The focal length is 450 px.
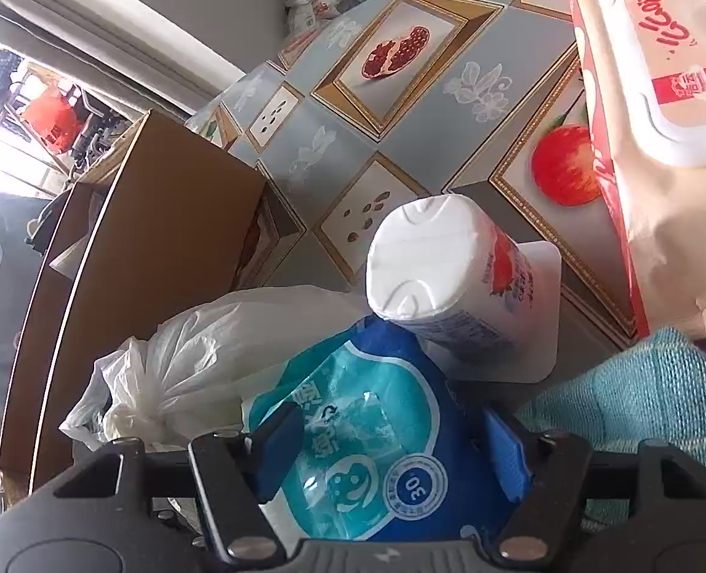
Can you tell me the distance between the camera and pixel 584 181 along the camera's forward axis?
191 mm

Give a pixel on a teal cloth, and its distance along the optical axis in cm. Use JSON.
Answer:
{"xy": [690, 411], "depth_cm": 10.3}

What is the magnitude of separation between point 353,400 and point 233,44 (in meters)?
1.690

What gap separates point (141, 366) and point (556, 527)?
0.710 ft

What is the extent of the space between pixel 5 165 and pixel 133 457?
9.558 ft

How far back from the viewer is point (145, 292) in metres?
0.310

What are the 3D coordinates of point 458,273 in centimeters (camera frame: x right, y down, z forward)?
(3.3, -0.4, 14.3)

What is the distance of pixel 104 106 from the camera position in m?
1.669

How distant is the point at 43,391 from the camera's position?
468 millimetres

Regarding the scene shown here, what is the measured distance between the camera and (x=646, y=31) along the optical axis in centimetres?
13.0

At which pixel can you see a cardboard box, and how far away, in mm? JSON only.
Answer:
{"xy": [136, 275], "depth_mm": 304}

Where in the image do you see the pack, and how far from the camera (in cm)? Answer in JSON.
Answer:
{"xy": [364, 447], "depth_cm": 12.3}

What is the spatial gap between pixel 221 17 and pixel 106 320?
1565 millimetres

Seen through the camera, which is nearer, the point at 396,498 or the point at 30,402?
the point at 396,498

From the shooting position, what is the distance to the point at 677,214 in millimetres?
114

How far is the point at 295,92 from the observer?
424 mm

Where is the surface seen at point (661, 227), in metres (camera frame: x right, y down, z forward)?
(0.095, -0.020, 0.119)

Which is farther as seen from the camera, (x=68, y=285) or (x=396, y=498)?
(x=68, y=285)

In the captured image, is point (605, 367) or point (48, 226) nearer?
point (605, 367)

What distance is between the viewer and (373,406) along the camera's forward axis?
5.21 inches
